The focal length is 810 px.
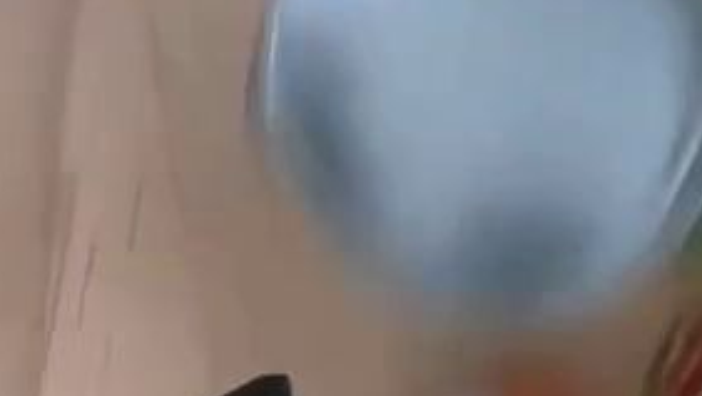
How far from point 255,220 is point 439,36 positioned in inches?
3.02

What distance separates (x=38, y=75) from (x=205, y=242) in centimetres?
6.2

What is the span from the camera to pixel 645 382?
23.3cm

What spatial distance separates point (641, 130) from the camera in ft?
0.710

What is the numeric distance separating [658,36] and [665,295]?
8.2 cm

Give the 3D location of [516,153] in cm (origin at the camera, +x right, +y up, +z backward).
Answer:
(4.4, 1.2, -21.2)

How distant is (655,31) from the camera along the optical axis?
21.6cm

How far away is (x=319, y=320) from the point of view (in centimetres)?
24.4

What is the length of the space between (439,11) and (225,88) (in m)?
0.061

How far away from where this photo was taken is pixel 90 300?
245 millimetres

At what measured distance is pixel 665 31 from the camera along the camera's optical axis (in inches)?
8.52

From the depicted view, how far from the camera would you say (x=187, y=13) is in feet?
0.730

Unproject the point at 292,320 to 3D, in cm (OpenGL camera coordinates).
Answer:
(-1.6, -3.7, -24.5)

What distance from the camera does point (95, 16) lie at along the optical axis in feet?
0.787

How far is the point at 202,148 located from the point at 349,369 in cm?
7.7

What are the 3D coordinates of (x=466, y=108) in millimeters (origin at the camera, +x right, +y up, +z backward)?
(31, 23, -210)

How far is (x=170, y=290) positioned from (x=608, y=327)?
0.134 m

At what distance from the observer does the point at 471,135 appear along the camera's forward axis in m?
0.210
